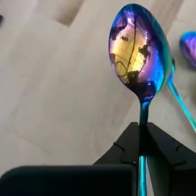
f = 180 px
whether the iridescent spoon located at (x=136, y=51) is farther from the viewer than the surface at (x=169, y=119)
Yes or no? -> no
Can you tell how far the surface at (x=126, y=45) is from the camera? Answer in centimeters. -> 9.0
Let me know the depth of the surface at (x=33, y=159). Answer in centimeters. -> 17.7
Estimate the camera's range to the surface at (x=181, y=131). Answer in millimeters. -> 148
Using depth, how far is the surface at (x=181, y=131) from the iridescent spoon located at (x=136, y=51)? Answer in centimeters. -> 9.7
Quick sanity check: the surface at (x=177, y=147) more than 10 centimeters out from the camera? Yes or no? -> no
